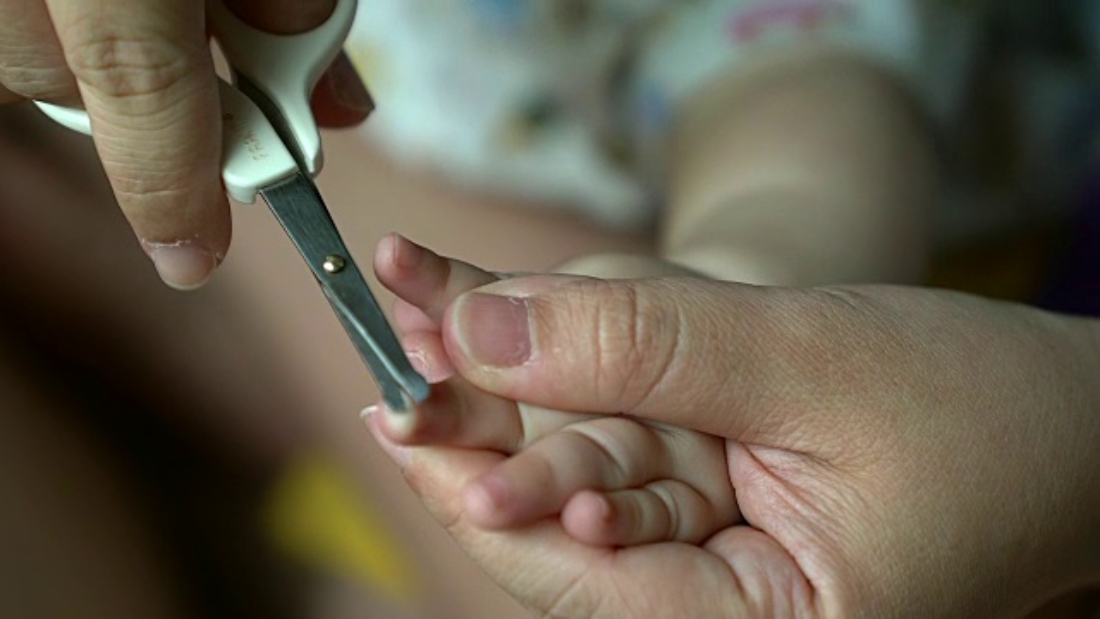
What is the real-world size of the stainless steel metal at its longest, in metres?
0.036
